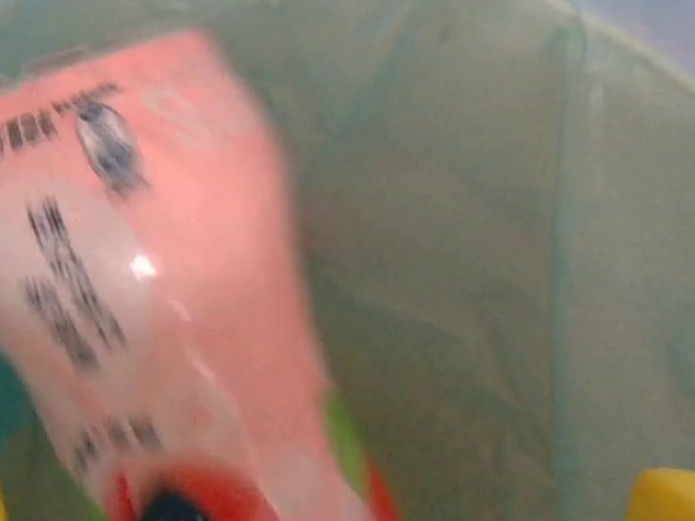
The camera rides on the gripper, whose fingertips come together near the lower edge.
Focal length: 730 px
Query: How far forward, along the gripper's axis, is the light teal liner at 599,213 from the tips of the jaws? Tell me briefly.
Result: Around 96 mm forward.
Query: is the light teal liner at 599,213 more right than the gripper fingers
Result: yes
